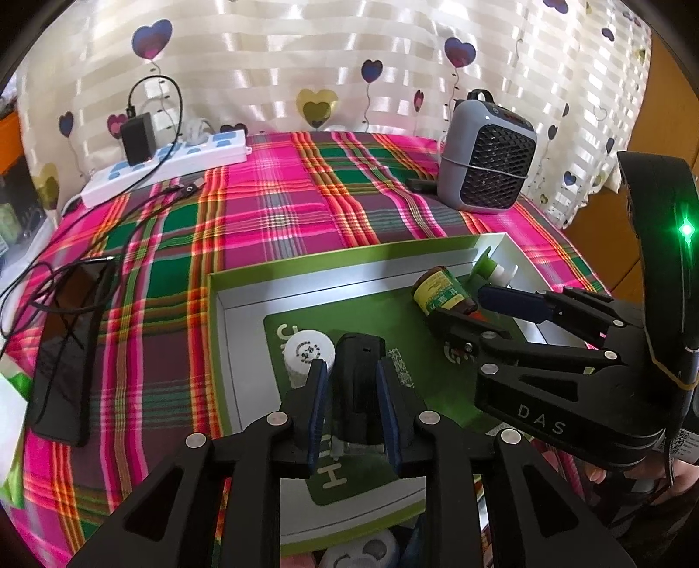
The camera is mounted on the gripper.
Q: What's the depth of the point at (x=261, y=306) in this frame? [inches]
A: The depth is 6.7 inches.
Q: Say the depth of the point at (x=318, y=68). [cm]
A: Roughly 30.0 centimeters from the viewpoint.
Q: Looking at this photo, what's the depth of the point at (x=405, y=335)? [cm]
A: Somewhere near 17.1 centimeters.
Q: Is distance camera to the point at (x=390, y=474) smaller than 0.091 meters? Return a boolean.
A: false
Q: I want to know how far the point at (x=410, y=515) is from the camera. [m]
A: Close to 0.082 meters.
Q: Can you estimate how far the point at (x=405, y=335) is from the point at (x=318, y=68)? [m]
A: Around 0.405 meters.
